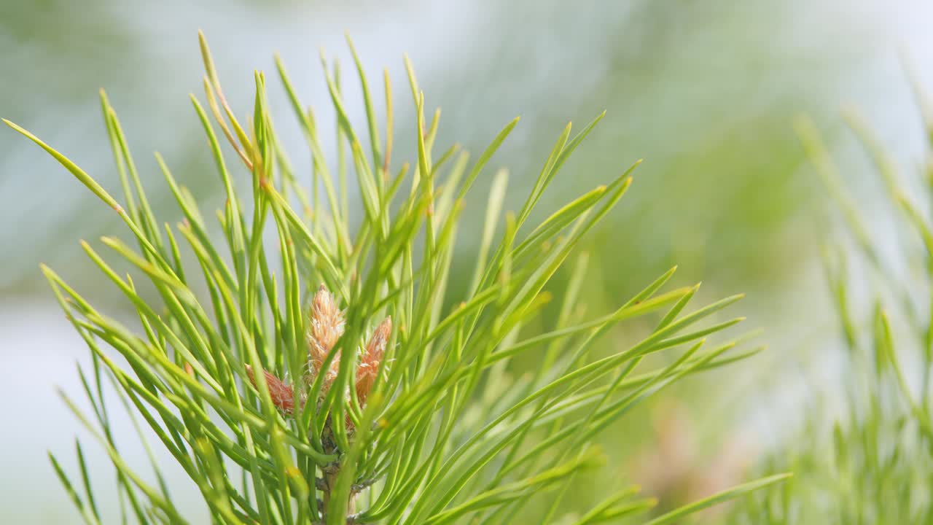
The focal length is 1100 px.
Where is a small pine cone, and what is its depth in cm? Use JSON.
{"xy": [323, 331], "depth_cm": 15.1}
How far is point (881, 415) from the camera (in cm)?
20.3
